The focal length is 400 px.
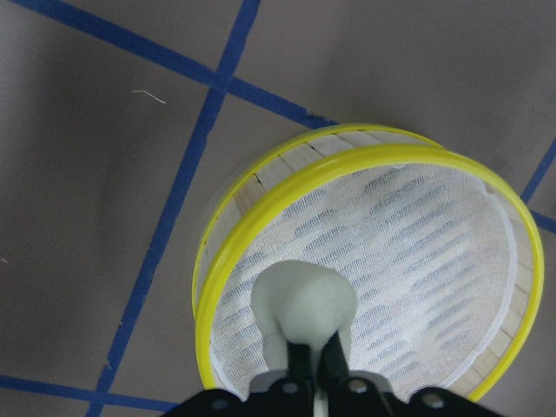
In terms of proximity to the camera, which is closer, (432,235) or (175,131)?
(175,131)

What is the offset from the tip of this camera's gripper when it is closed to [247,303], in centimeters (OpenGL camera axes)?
(-3.4, -0.2, -9.5)

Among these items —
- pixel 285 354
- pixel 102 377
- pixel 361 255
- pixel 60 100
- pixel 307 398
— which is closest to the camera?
pixel 307 398

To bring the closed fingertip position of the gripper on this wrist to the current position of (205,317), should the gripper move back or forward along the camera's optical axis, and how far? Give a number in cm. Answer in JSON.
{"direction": "forward", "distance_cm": 5.0}

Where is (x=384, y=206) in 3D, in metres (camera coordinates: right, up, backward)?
(0.064, 0.001, -0.252)

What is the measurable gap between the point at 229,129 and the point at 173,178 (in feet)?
0.150

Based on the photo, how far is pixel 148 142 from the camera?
23.3 centimetres

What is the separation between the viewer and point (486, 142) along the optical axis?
283 mm

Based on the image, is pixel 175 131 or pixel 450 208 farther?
pixel 450 208

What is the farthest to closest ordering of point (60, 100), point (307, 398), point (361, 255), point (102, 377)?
1. point (102, 377)
2. point (361, 255)
3. point (60, 100)
4. point (307, 398)

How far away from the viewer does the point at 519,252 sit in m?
0.260

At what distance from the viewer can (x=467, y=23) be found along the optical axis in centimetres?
25.0

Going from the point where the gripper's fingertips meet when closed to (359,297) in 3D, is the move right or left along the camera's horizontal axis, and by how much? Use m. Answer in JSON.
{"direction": "right", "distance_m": 0.041}

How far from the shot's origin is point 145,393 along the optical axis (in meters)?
0.295

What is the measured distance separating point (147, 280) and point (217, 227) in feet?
0.226

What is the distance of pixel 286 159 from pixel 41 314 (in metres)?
0.186

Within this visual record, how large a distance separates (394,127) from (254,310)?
0.534 ft

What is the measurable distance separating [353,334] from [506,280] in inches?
4.40

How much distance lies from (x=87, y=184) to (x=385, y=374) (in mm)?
247

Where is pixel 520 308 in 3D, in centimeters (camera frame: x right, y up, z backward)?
(16.0, -6.8, -26.9)

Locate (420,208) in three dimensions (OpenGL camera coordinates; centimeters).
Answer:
(8.9, -0.1, -25.9)

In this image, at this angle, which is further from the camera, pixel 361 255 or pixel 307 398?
pixel 361 255

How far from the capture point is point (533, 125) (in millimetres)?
287

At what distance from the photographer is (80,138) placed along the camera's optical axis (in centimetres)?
22.5

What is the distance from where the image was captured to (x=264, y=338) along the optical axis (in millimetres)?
157

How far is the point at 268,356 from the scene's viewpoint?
148 mm

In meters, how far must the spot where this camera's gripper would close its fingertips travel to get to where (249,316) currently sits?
0.105
